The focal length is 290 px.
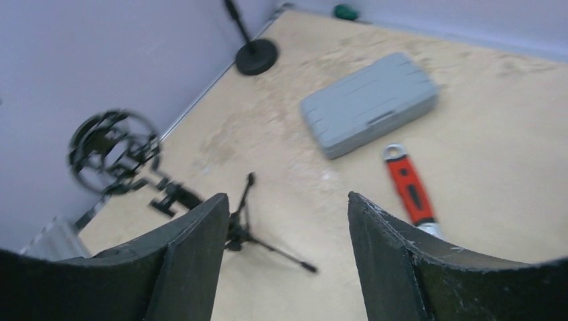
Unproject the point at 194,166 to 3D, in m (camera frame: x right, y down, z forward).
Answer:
(-0.185, 0.003, 0.567)

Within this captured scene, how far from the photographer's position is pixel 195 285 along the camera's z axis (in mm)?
92

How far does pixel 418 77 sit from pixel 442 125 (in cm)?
8.2

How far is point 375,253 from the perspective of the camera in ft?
0.322

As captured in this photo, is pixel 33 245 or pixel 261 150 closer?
pixel 261 150

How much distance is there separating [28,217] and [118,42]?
15.08 inches

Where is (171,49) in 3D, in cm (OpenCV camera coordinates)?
(-25.8, -25.0, 62.9)

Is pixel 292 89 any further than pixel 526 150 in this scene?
Yes

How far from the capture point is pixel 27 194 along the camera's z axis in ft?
1.781

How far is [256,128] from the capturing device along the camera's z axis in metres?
0.565

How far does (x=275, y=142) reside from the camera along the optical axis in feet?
1.752

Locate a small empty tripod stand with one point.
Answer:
[246,230]

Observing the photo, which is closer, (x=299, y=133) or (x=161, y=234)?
(x=161, y=234)

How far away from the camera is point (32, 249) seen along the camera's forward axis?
0.580 metres

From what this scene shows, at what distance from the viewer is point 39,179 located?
1.792 feet

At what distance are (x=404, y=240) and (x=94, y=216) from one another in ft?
2.189

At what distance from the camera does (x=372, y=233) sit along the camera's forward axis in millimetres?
101

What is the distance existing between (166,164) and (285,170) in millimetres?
264
